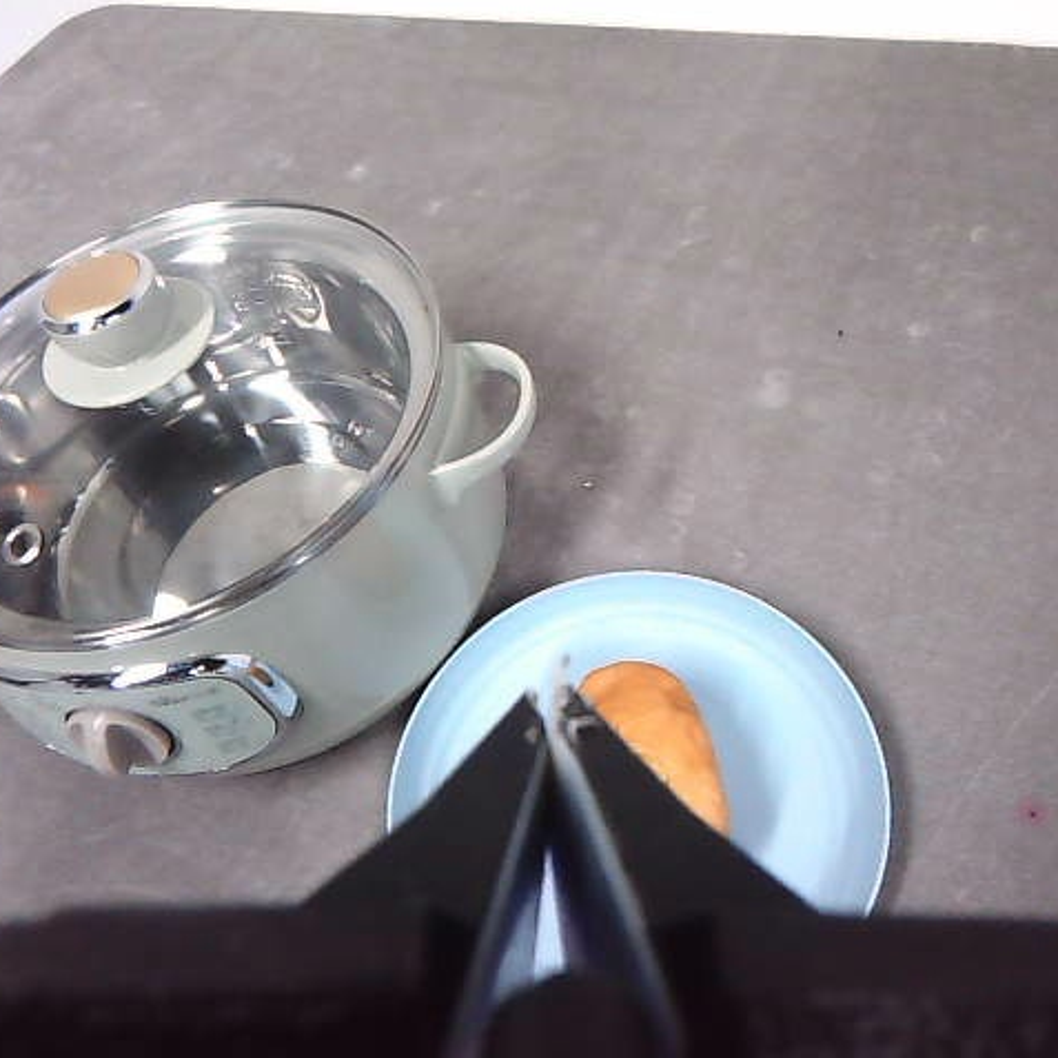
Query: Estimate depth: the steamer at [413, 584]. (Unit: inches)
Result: Looks like 16.2 in.
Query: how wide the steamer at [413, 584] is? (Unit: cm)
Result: My estimate is 23.5 cm.
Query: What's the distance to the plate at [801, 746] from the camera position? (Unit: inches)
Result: I'd say 16.7 in.
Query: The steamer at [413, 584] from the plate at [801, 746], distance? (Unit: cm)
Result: They're about 17.7 cm apart.
